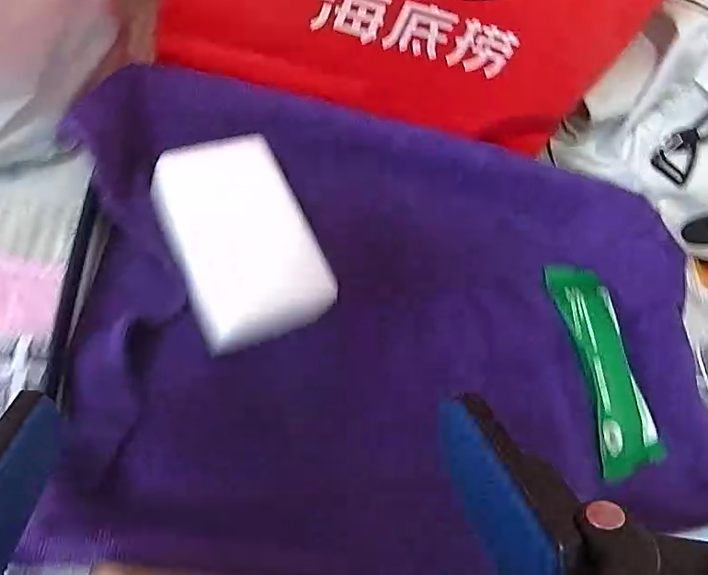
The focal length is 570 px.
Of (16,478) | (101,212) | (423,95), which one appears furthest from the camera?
(423,95)

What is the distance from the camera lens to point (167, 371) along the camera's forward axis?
209 mm

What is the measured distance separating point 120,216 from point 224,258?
0.151 feet

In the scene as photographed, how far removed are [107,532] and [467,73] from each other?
0.25 m

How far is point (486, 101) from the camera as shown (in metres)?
0.28

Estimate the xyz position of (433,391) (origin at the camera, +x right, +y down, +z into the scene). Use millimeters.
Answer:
(37, 48, 255)

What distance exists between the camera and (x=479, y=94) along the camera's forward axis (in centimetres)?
27.0

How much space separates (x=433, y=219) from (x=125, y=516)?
0.678 feet

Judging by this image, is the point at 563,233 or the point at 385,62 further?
the point at 563,233

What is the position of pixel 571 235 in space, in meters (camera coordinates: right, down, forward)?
(0.136, -0.030, 0.332)

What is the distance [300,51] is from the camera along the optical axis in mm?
242

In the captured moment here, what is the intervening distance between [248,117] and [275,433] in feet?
0.46

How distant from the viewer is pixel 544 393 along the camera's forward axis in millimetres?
280

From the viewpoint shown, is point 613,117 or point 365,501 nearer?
point 365,501

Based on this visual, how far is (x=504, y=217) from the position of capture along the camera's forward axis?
0.32 m

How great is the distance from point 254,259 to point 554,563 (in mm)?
166

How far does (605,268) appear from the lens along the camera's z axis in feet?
1.10

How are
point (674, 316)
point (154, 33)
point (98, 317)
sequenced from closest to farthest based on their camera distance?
point (98, 317) → point (154, 33) → point (674, 316)

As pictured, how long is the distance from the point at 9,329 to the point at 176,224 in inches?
3.18

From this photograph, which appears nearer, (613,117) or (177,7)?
(177,7)

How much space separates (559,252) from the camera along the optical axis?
329 millimetres

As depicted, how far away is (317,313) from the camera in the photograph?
0.23 metres

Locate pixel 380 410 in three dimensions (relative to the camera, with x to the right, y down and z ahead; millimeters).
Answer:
(12, 53, 241)
